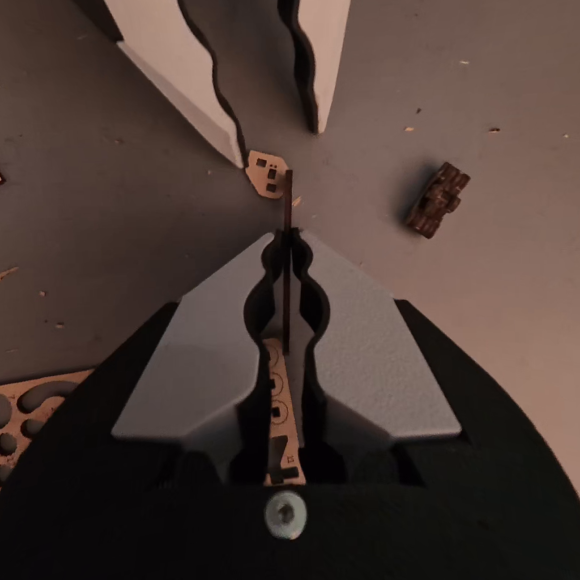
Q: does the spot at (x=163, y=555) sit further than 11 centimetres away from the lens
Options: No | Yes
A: No
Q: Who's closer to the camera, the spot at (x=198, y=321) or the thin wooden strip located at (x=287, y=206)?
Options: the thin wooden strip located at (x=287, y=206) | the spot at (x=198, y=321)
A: the spot at (x=198, y=321)
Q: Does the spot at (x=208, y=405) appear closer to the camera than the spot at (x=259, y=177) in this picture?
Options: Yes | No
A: Yes
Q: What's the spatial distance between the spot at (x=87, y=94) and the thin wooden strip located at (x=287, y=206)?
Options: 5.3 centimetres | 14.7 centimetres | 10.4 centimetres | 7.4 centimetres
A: 10.4 centimetres
